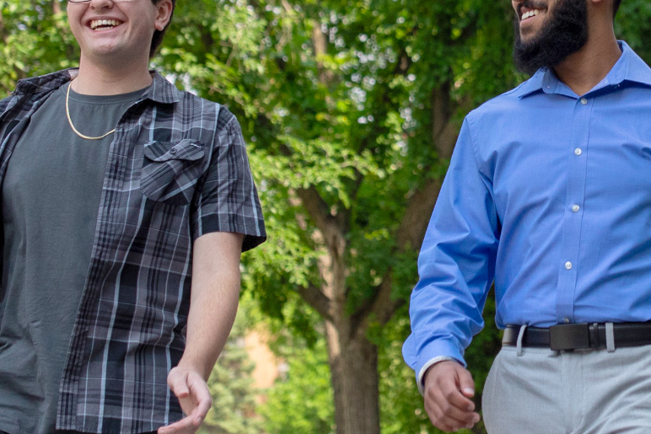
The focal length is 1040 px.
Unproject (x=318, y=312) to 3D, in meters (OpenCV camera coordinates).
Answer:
(-0.10, 1.28, 14.03)

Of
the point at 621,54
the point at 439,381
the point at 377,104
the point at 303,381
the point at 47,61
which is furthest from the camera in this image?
the point at 303,381

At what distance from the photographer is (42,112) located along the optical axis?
8.64 ft

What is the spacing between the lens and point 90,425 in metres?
2.24

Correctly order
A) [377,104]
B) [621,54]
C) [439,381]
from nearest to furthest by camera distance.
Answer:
[439,381], [621,54], [377,104]

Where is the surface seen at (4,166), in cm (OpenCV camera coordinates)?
(-79, -12, 254)

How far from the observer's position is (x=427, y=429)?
14361 millimetres

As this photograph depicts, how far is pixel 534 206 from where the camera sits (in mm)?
2734

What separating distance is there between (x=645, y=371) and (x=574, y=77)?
859 mm

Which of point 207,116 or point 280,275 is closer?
point 207,116

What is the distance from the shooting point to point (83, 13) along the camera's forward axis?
2.55 meters

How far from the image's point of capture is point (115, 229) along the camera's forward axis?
7.72 ft

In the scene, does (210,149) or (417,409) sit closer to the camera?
(210,149)

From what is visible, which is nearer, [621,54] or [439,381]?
[439,381]

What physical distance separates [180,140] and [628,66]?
1.24 metres

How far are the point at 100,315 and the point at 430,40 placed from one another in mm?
10640

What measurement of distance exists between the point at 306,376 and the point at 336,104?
2426cm

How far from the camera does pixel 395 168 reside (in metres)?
13.4

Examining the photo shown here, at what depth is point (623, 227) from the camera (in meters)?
2.61

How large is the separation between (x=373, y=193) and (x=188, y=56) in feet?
13.2

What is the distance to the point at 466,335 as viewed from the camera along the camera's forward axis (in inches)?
104

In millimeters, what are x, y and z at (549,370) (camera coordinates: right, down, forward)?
(555, 380, 2584)

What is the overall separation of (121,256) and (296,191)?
10998mm
